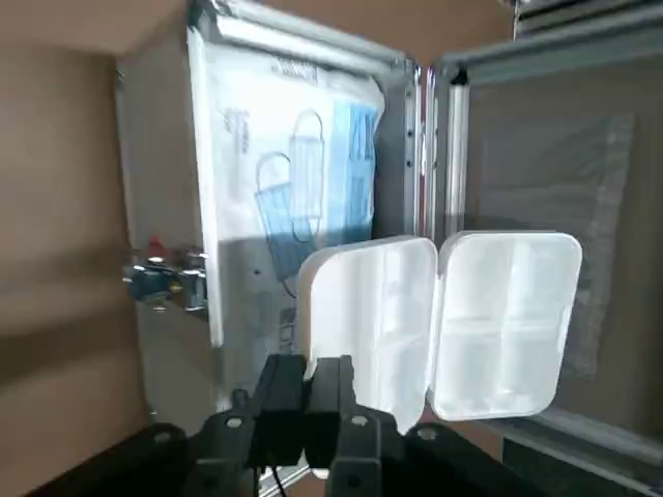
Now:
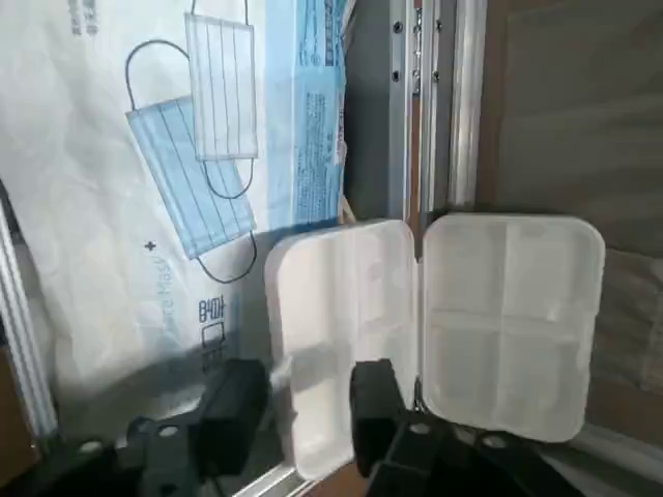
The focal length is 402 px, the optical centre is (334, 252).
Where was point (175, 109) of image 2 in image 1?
[280, 190]
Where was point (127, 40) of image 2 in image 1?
[260, 154]
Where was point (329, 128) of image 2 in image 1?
[365, 198]
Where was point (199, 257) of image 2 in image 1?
[283, 280]
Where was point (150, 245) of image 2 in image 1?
[257, 272]
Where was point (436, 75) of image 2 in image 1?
[435, 163]
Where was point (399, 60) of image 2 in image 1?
[411, 154]
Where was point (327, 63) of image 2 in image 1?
[366, 158]
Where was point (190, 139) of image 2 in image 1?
[286, 207]
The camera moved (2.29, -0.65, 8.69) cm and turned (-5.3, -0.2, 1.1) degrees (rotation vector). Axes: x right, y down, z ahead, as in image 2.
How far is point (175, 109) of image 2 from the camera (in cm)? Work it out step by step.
Same point in image 1: (280, 190)
Lens distortion: small
With the camera's turn undone = (280, 190) rotated by (5.3, 0.2, -1.1) degrees = (279, 152)
Shift in x = 279 − 175 = 104 px
Pixels from centre = 279 − 334 = -55 px
Depth = (focal length × move right − pixels from centre × move ahead) ÷ shift = (402 × 2.29 − (-55) × 8.69) ÷ 104 = (920.58 − (-477.95)) ÷ 104 = 1398.53 ÷ 104 = 13.4 cm
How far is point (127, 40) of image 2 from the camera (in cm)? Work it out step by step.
Same point in image 1: (260, 154)
Lens distortion: small
With the camera's turn undone = (260, 154) rotated by (5.3, 0.2, -1.1) degrees = (257, 115)
Shift in x = 257 − 127 = 130 px
Pixels from centre = 257 − 334 = -77 px
Depth = (focal length × move right − pixels from centre × move ahead) ÷ shift = (402 × 2.29 − (-77) × 8.69) ÷ 130 = (920.58 − (-669.13)) ÷ 130 = 1589.71 ÷ 130 = 12.2 cm
